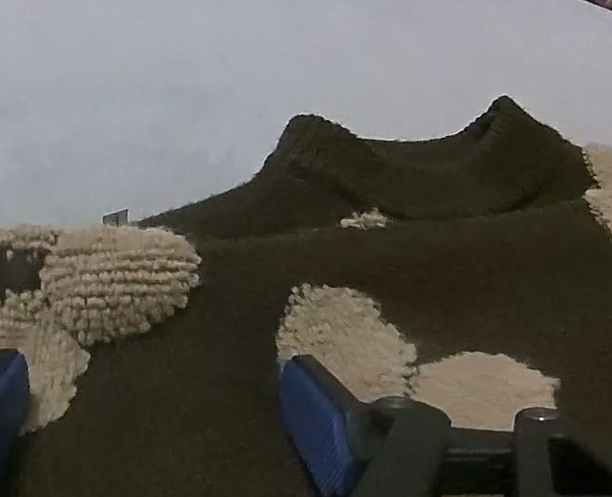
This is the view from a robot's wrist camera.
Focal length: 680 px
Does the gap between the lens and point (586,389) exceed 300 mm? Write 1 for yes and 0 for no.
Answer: 0
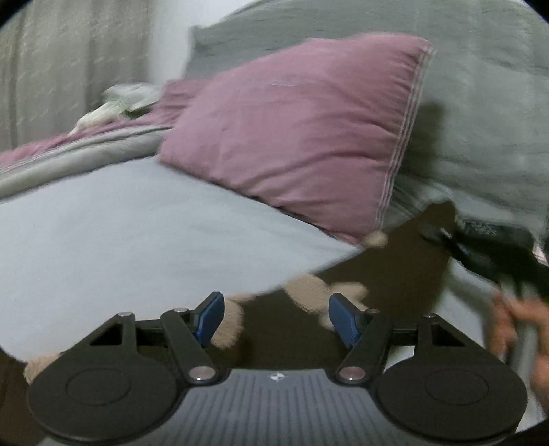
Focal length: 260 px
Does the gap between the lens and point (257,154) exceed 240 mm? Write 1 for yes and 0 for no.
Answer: 1
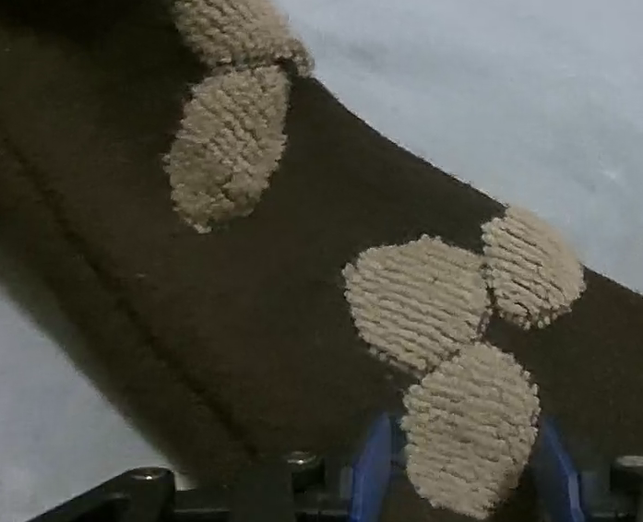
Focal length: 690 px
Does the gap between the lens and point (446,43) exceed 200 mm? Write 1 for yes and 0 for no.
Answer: 1
